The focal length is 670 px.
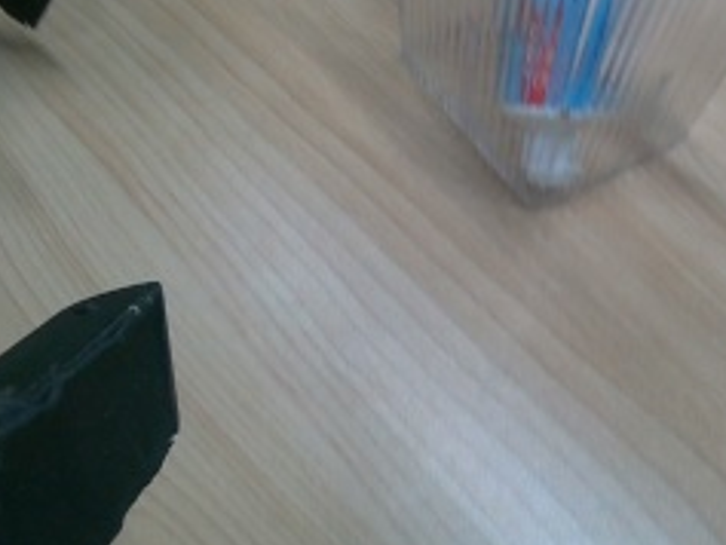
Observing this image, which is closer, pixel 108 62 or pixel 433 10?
pixel 433 10

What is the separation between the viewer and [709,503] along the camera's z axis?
7.16 inches

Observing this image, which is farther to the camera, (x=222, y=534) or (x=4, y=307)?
(x=4, y=307)

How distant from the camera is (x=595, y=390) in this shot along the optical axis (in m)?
0.201

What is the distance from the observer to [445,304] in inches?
8.64

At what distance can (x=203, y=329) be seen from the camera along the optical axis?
8.62 inches

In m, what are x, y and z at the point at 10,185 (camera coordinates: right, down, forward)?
(-0.126, -0.032, 0.253)

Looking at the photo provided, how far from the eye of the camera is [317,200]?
244 mm

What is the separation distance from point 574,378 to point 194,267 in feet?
0.427

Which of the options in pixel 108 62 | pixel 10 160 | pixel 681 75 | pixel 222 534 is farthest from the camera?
pixel 108 62

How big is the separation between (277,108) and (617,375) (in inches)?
6.44

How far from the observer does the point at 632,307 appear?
215 millimetres

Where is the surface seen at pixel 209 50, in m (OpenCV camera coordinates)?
(-0.064, -0.094, 0.288)

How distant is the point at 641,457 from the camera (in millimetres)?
190

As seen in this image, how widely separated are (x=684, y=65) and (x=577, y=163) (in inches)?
1.81

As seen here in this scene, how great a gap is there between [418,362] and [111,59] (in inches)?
7.28

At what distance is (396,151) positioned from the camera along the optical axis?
0.836 feet

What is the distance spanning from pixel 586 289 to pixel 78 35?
236 millimetres

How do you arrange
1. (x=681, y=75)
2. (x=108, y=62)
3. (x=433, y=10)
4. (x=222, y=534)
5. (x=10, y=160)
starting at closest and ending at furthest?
(x=222, y=534) < (x=681, y=75) < (x=433, y=10) < (x=10, y=160) < (x=108, y=62)

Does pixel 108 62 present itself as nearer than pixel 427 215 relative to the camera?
No

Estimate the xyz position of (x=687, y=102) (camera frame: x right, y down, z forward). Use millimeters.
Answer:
(117, -61, 228)

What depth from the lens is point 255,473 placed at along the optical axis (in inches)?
7.64

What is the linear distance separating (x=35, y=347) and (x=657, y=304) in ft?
0.637
